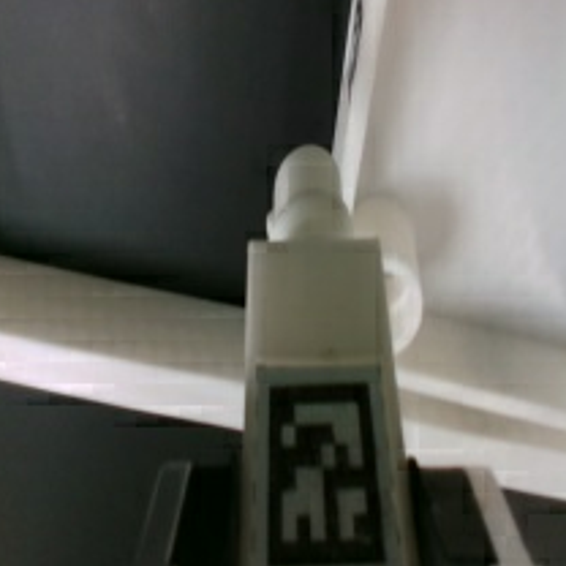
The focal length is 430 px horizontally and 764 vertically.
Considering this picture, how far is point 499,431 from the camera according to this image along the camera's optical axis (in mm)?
206

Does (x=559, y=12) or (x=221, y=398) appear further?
(x=221, y=398)

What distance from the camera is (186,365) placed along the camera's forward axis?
20.8 cm

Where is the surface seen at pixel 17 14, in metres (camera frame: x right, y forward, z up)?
(-0.108, 0.177, 0.062)

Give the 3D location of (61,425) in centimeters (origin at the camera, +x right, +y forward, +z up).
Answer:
(-14.1, 27.9, -5.1)

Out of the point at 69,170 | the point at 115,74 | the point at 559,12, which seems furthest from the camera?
the point at 69,170

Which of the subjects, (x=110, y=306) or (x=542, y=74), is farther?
(x=110, y=306)

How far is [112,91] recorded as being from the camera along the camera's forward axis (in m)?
0.187

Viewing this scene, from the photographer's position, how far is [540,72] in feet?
0.529

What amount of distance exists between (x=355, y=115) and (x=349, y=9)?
0.031 metres

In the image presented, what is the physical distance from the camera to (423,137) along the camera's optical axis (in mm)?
176

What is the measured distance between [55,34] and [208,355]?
0.333 feet

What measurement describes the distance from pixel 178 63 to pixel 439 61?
10.5 cm

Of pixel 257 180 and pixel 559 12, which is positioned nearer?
pixel 559 12

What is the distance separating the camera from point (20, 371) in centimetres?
21.2

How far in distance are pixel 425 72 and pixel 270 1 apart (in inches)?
2.45

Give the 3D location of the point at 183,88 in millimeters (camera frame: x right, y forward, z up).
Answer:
(-42, 183, 47)

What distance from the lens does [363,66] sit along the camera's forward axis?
0.462 feet

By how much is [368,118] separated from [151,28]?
91 millimetres

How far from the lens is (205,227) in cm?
21.1

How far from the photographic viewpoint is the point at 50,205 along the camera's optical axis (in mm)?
213

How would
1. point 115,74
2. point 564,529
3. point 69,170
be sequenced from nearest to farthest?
point 115,74
point 69,170
point 564,529

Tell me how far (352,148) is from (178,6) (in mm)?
76
